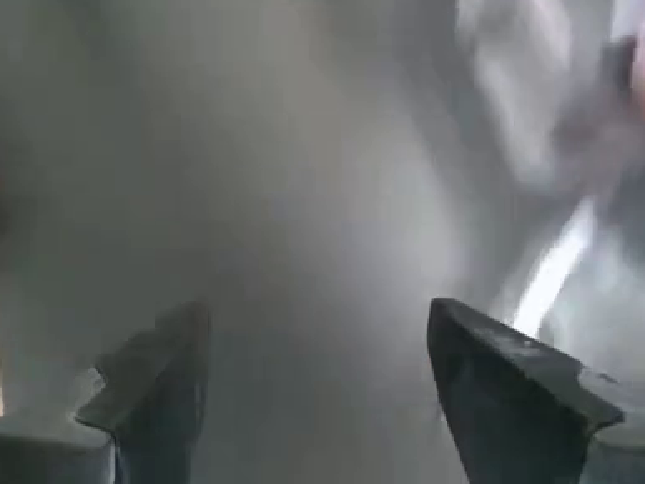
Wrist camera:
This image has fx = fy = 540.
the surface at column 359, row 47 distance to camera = 35.1 centimetres
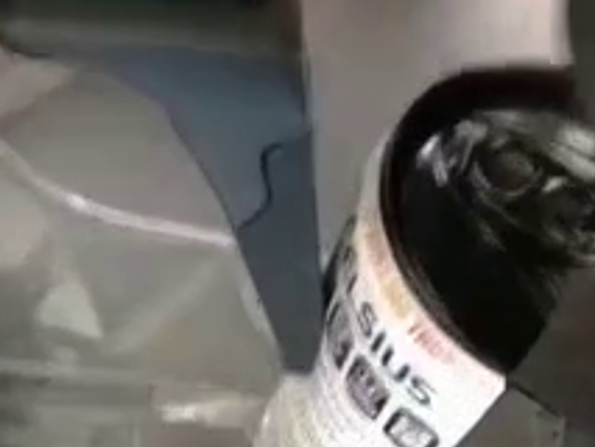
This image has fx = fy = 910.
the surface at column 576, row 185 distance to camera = 12.9 centimetres
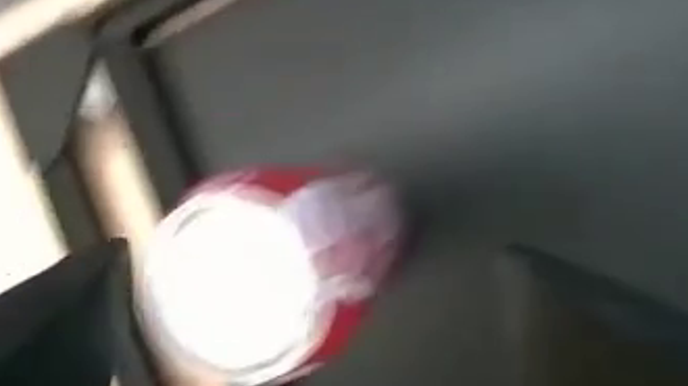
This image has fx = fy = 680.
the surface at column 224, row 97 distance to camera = 31.1 centimetres
